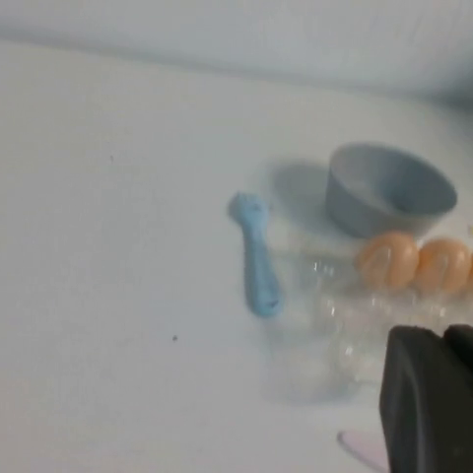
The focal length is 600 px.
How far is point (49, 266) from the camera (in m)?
0.452
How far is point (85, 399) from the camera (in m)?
0.373
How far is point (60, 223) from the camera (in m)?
0.492
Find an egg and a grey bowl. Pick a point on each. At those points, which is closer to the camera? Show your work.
Egg: at (385, 263), depth ≈ 46.9 cm
Grey bowl: at (383, 189), depth ≈ 62.8 cm
Compare the depths: 46.9 < 62.8
Closer to the camera: egg
